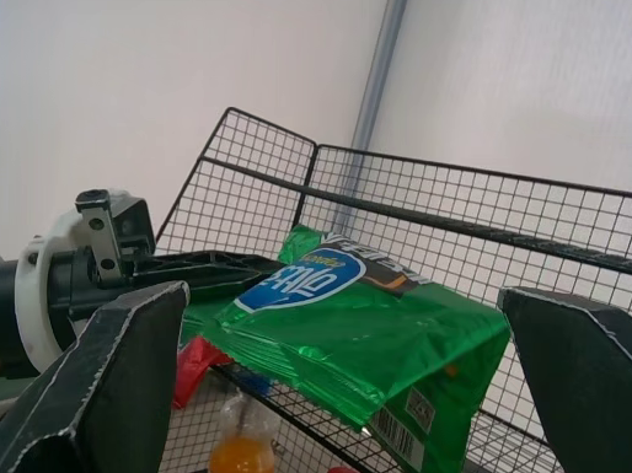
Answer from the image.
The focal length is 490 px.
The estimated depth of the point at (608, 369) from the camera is 72mm.
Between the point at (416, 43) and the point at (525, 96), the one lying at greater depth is the point at (416, 43).
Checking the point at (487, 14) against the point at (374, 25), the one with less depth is the point at (487, 14).
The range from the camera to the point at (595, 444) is 73mm.
